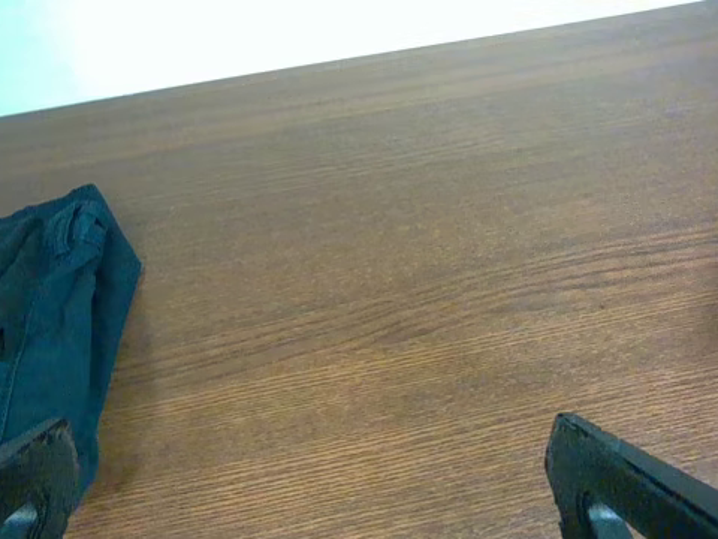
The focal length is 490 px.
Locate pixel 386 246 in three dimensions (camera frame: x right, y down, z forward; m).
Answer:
(0.019, -0.016, 0.346)

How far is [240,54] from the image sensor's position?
556mm

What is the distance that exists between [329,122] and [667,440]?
36.9 cm

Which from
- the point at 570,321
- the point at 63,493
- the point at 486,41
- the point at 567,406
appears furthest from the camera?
the point at 486,41

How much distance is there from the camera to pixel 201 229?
0.364 meters

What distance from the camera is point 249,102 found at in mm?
512

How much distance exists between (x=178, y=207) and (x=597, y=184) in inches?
13.01

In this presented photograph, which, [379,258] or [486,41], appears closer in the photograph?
[379,258]

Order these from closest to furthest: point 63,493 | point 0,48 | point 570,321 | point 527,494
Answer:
point 63,493 → point 527,494 → point 570,321 → point 0,48

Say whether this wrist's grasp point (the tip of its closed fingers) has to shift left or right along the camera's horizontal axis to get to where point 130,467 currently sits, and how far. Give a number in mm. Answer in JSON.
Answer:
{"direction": "left", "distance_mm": 105}

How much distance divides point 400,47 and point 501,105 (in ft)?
0.601

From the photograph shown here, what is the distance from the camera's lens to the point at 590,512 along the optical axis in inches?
3.41

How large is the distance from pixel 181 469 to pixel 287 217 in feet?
0.654

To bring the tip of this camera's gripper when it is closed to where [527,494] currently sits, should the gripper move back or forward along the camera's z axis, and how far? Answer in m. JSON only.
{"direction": "forward", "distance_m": 0.131}

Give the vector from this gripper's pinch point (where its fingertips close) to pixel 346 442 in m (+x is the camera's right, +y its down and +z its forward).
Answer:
(0.003, 0.053, 0.149)

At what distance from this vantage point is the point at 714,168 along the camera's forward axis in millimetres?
402

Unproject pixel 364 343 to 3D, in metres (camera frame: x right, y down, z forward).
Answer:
(0.002, 0.043, 0.286)

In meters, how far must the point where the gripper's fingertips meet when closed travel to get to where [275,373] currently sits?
0.183

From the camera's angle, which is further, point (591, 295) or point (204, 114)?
point (204, 114)

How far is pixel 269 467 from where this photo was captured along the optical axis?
9.20 inches

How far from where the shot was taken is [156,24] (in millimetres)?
509

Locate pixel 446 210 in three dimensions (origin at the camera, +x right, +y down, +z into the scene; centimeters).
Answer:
(6.5, -4.4, 37.3)

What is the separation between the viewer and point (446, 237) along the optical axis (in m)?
0.352

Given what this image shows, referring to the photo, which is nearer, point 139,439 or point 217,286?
point 139,439

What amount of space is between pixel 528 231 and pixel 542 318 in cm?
7.9

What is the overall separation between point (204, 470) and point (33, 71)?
506mm

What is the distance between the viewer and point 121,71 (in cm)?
53.0
